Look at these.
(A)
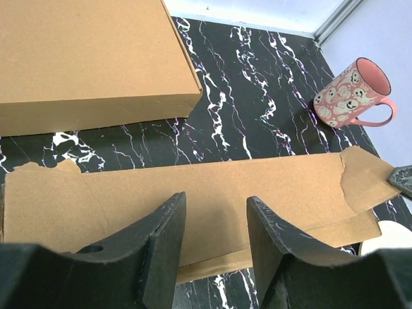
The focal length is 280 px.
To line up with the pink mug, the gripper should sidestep right.
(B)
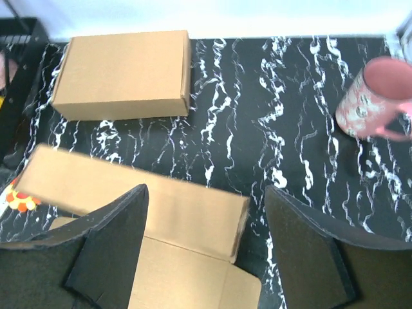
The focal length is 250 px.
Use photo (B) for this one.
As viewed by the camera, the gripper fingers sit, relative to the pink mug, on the left.
